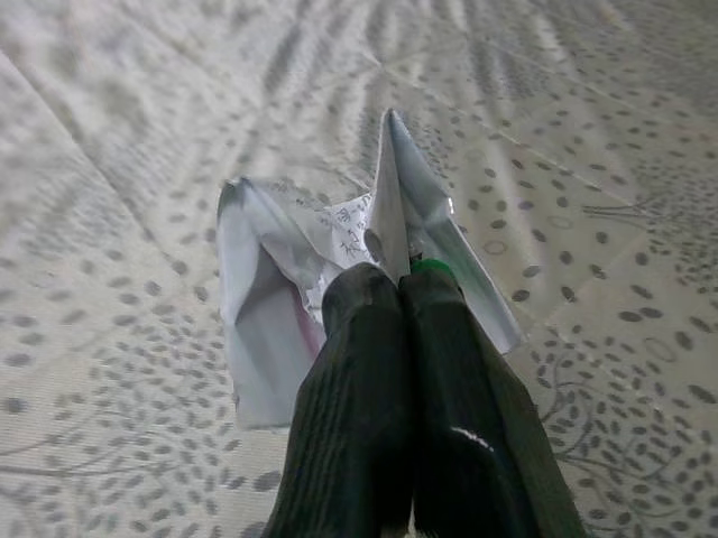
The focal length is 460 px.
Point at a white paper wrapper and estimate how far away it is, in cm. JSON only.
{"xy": [283, 254], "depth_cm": 11.4}
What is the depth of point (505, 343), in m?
0.14
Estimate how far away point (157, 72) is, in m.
0.31
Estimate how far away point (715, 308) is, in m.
0.20
